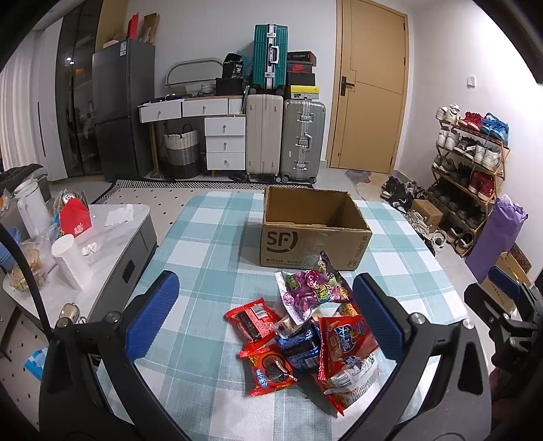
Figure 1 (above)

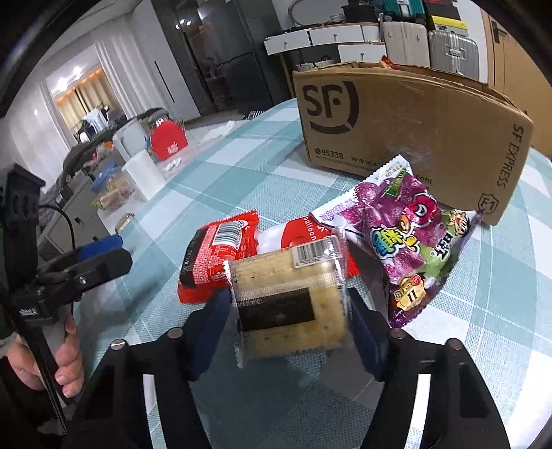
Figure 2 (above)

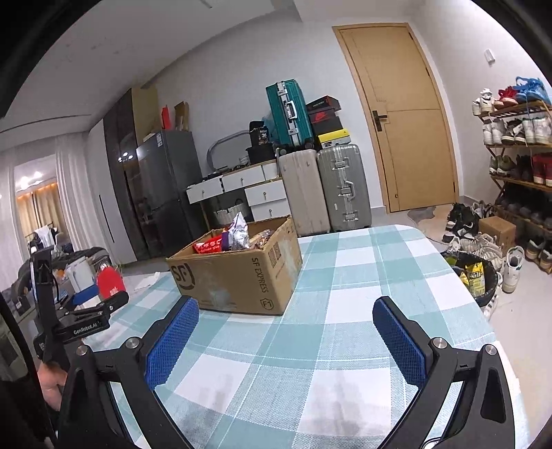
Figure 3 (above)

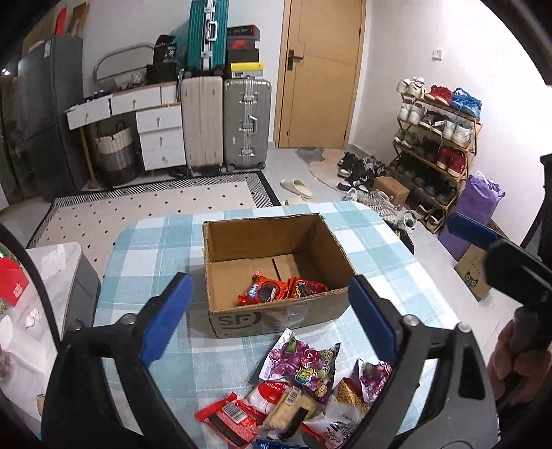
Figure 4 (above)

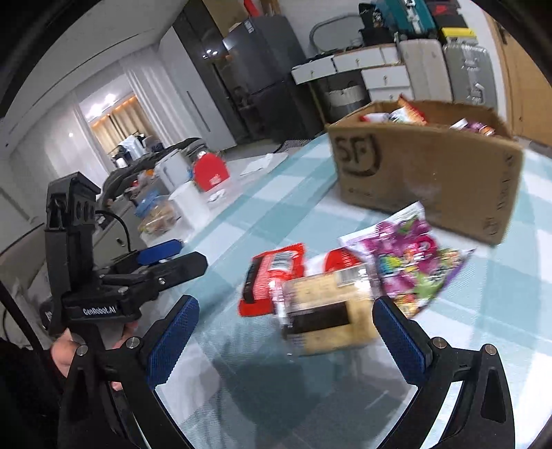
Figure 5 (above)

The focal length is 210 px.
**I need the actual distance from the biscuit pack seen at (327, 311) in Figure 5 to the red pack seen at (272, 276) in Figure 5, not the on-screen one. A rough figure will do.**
8 centimetres

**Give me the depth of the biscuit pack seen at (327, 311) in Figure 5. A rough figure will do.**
15 centimetres

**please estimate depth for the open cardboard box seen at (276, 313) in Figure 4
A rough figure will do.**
28 centimetres

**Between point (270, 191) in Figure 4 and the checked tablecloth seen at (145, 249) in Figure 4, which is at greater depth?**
point (270, 191) in Figure 4

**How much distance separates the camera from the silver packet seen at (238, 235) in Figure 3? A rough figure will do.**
33 centimetres

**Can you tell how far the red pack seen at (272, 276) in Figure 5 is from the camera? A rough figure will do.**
21 centimetres

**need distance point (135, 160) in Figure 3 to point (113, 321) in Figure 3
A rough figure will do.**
272 centimetres

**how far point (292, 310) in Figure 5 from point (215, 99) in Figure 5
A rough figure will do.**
336 centimetres

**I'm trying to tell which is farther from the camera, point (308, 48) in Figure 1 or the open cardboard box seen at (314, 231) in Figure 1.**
point (308, 48) in Figure 1

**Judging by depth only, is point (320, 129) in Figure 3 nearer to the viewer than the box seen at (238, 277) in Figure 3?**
nope

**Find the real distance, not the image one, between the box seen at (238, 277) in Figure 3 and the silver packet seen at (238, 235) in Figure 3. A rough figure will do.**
7 centimetres

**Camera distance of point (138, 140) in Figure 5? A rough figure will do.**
381 centimetres

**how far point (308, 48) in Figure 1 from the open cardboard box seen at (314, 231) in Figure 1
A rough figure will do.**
244 centimetres

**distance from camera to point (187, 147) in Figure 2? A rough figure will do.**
76 centimetres

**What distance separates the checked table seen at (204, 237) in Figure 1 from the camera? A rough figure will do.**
55 centimetres

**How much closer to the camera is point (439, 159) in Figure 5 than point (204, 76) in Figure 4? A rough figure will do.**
125 centimetres

